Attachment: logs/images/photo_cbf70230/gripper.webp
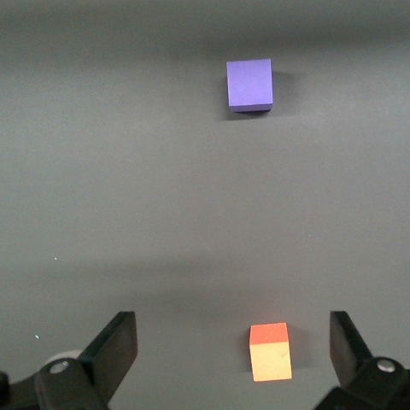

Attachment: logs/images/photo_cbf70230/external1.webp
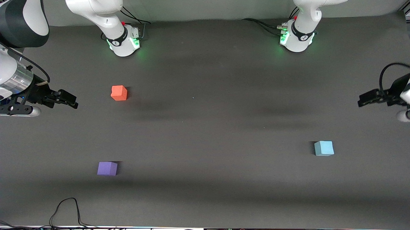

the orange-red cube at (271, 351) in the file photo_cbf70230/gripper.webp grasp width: 6 centimetres
